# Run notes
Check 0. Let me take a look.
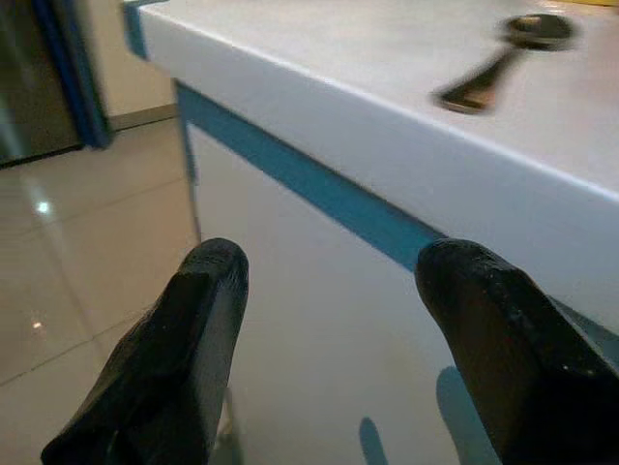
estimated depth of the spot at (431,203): 14.7 centimeters
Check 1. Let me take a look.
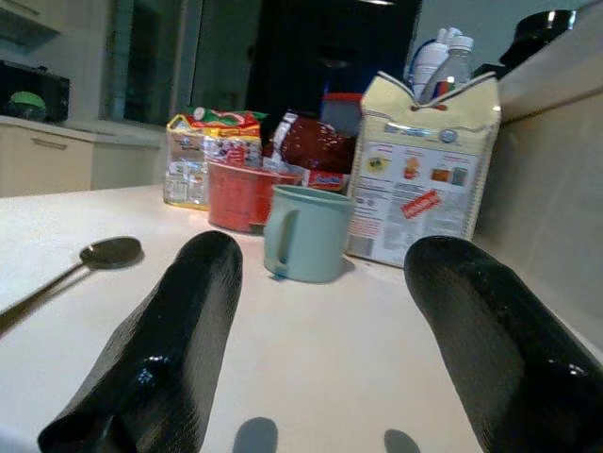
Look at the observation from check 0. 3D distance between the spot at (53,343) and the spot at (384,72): 111.5 centimeters
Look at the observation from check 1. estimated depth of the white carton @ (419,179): 43.6 centimeters
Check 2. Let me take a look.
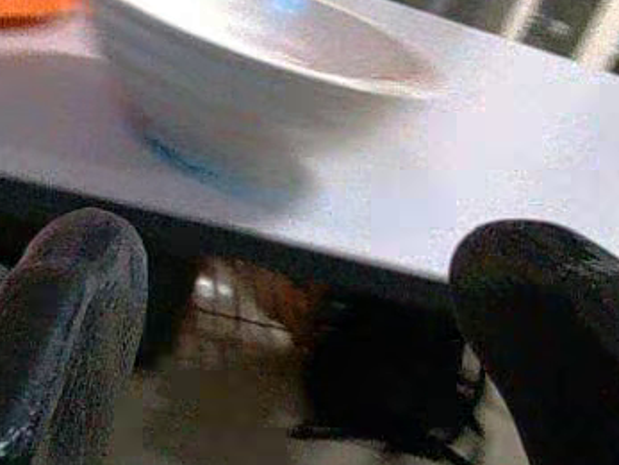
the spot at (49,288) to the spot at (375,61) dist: 27.2 centimeters
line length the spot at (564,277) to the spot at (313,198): 22.0 centimeters
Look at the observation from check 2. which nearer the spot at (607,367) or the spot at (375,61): the spot at (607,367)
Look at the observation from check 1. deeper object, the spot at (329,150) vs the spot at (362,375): the spot at (329,150)
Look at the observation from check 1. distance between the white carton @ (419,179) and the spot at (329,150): 15.0 centimeters
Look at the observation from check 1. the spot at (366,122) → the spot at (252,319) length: 28.7 centimeters
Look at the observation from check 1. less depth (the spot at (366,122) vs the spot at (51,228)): the spot at (51,228)
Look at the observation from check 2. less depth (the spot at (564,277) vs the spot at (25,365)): the spot at (25,365)
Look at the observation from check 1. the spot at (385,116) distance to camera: 44.6 centimeters
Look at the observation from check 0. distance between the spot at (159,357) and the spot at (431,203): 11.5 centimeters
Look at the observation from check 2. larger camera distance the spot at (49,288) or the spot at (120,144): the spot at (120,144)
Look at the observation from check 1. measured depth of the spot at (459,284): 7.7 centimeters
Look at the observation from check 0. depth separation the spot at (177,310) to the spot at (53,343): 91.6 centimeters
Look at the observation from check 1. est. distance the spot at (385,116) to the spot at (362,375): 31.7 centimeters
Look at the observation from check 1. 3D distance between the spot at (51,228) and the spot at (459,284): 40.7 centimeters
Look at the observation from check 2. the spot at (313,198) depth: 29.9 centimeters
